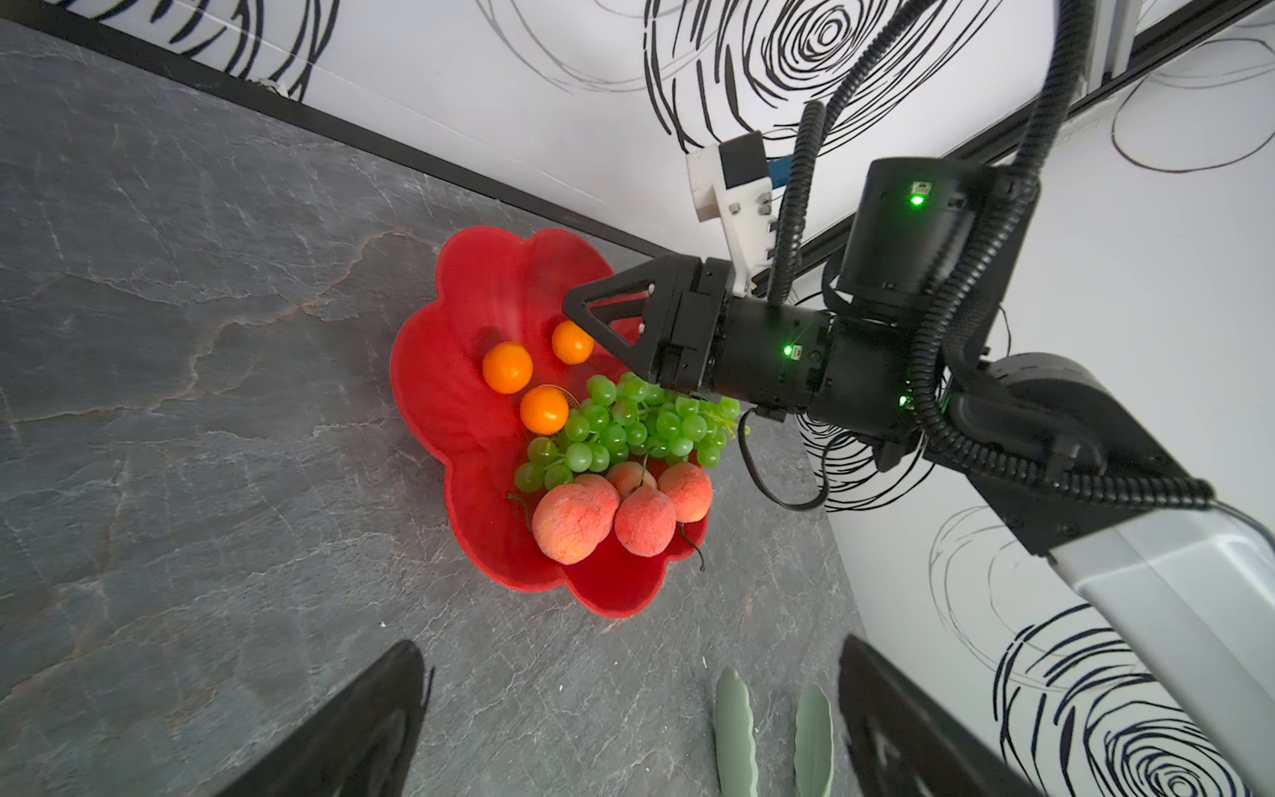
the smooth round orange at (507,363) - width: 3 centimetres
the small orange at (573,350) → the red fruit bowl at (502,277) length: 7 centimetres
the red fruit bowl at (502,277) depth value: 30 centimetres
